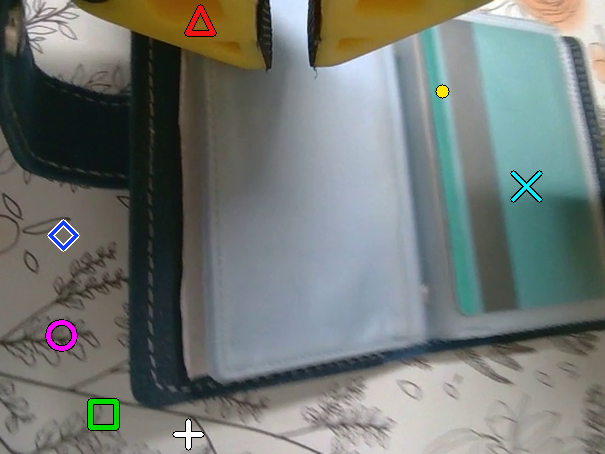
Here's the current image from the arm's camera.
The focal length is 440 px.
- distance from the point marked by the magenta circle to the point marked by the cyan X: 127 millimeters
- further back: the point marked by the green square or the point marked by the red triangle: the point marked by the green square
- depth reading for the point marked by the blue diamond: 96 millimeters
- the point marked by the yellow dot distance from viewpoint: 120 millimeters
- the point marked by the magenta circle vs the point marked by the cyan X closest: the point marked by the magenta circle
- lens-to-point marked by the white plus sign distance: 98 millimeters
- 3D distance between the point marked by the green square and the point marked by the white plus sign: 19 millimeters
